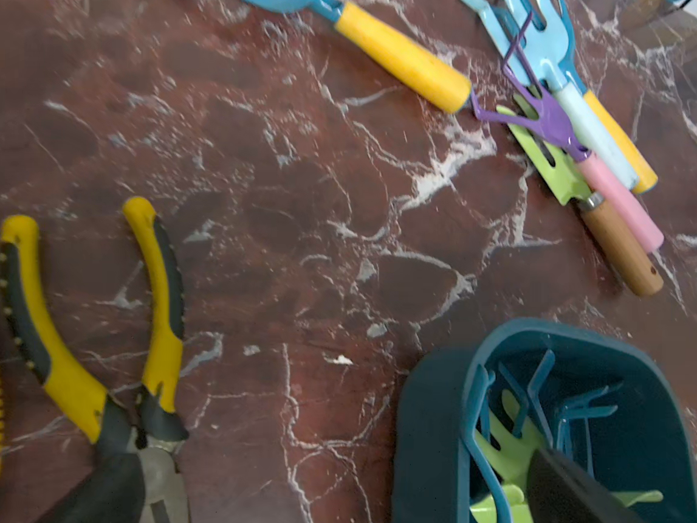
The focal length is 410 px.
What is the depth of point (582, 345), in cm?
20.5
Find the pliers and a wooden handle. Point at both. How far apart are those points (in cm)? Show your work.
Pliers: pixel (82, 397), depth ≈ 15.0 cm
Wooden handle: pixel (629, 260), depth ≈ 32.7 cm
Offset in the image plane ≈ 33.1 cm
Depth offset = 32.7 - 15.0 = 17.7 cm
Total distance = √(offset in the image plane² + depth offset²) = √(33.1² + 17.7²) = 37.5 cm
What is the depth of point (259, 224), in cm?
21.3
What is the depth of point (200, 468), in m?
0.174
